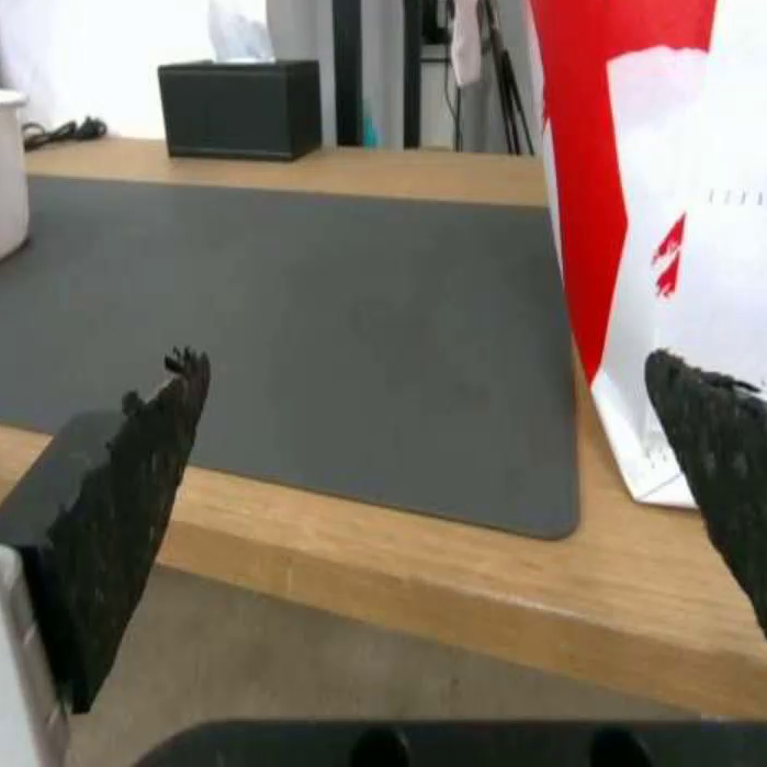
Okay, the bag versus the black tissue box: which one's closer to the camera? the bag
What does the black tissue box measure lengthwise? 22.7 cm
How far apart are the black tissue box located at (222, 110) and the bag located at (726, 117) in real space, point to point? 70.0 cm
